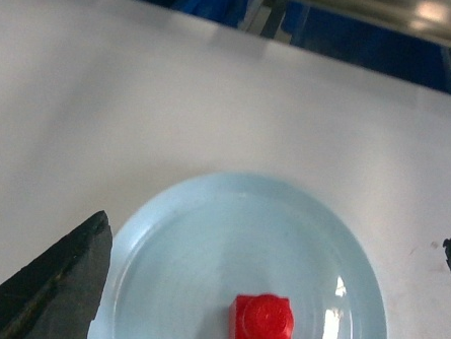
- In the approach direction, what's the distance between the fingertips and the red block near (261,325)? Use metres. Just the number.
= 0.051
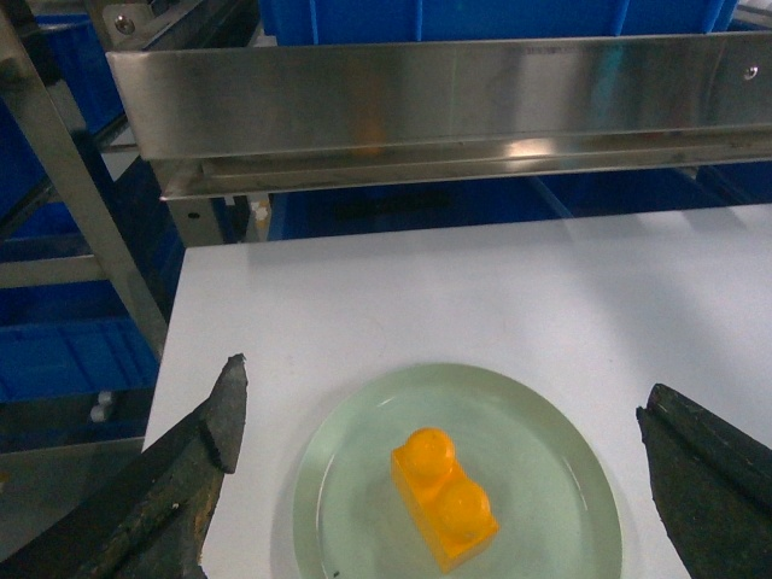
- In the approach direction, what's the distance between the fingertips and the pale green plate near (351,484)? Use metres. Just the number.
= 0.117
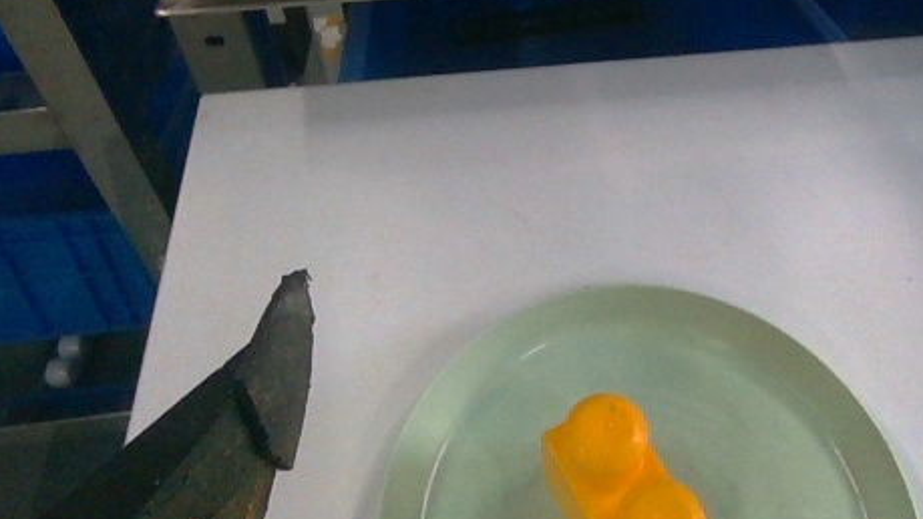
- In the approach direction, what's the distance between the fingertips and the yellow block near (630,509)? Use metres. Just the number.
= 0.079
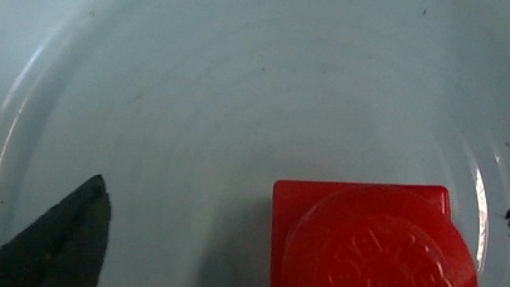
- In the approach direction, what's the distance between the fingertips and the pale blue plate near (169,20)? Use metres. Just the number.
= 0.052
